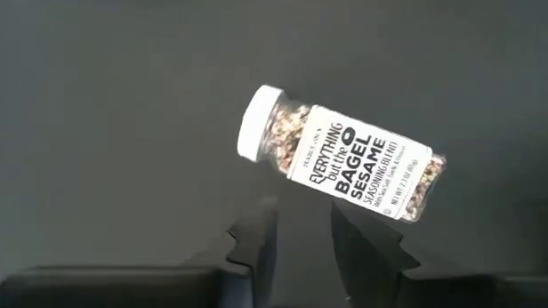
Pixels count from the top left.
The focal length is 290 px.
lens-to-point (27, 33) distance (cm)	22
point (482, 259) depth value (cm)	19
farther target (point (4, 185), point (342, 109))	point (4, 185)
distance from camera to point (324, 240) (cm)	21
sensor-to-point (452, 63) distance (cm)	17
